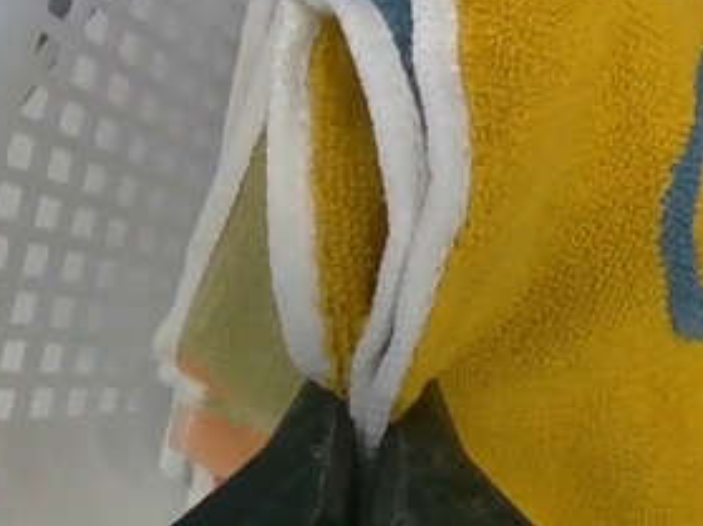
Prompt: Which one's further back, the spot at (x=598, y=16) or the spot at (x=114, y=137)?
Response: The spot at (x=114, y=137).

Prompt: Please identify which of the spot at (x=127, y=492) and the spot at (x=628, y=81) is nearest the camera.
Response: The spot at (x=628, y=81).

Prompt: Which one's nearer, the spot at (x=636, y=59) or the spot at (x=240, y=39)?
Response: The spot at (x=636, y=59).

